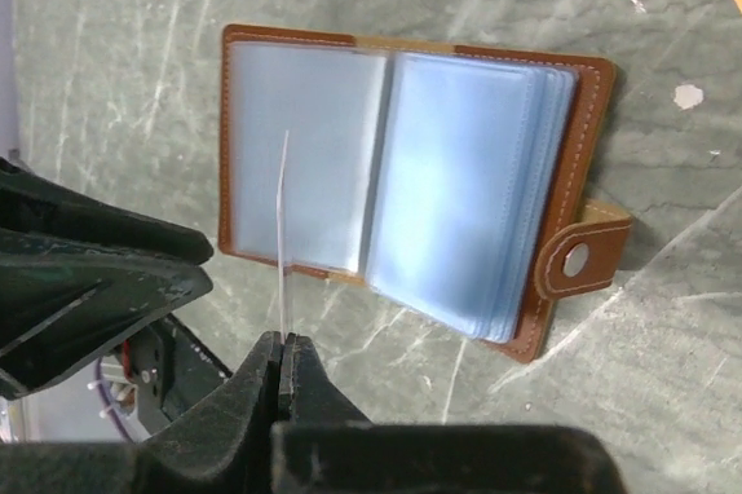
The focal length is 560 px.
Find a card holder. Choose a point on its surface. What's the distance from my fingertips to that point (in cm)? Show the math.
Where the fingertips would meet: at (288, 348), depth ≈ 14.9 cm
Card holder: at (442, 135), depth ≈ 19.7 cm
Ahead = object depth - fingertip depth = 19.7 - 14.9 = 4.8 cm
Right of the fingertips ≈ 5.2 cm
Down from the fingertips ≈ -6.9 cm
Distance = √(ahead² + right² + down²) = √(4.8² + 5.2² + (-6.9)²) = 9.9 cm
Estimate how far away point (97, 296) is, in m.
0.20
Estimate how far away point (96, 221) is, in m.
0.21
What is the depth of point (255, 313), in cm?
33.6
